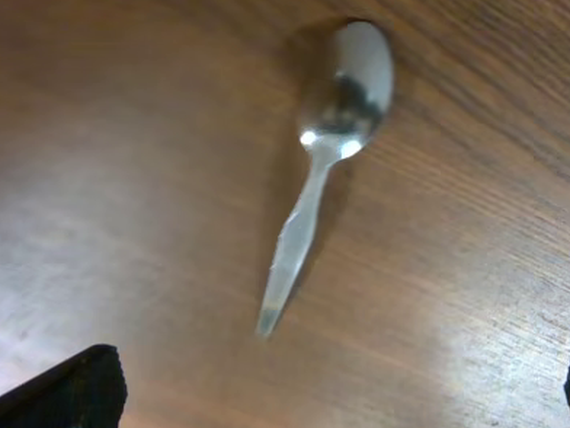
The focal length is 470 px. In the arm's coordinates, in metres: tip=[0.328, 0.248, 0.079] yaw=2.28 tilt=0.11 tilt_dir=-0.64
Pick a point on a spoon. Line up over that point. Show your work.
Spoon: pixel (339, 124)
Where the gripper would land: (372, 186)
Offset right in the picture ~ -0.011 m
Offset up in the picture ~ 0.026 m
Picture right, in the arm's axes = (cos(yaw), sin(yaw)) = (cos(2.28), sin(2.28)) = (-0.651, 0.759)
Picture up, in the arm's axes = (-sin(yaw), cos(yaw)) = (-0.759, -0.651)
Move = offset right * picture right + offset up * picture up = -0.011 * (-0.651, 0.759) + 0.026 * (-0.759, -0.651) = (-0.013, -0.025) m
Goal = tip + move = (0.328, 0.248) + (-0.013, -0.025) = (0.315, 0.223) m
Distance to move = sqrt((-0.013)**2 + (-0.025)**2) = 0.028 m
Lined up before the move (within 0.02 m)? 0.028 >= 0.02, so no
